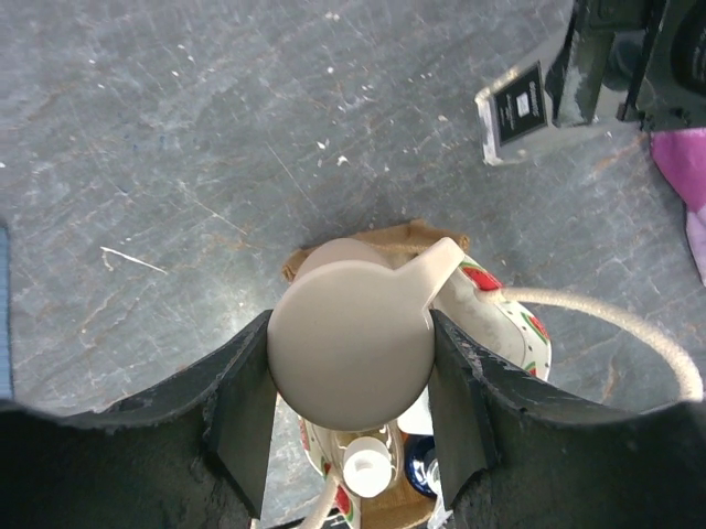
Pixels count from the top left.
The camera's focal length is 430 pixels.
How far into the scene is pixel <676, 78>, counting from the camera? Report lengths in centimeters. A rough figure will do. Seen from the camera, pixel <676, 78> lies at a depth of 21 centimeters.
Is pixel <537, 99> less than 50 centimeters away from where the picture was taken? Yes.
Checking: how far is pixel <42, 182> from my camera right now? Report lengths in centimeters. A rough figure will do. Pixel <42, 182> sits 42 centimeters from the camera.
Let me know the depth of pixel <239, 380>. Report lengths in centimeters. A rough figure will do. From the viewpoint of this photo, pixel <239, 380> is 10 centimeters away.
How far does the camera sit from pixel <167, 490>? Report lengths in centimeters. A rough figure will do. Along the camera's viewing axis, pixel <167, 490> is 6 centimeters out.
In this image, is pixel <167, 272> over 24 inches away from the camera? No.
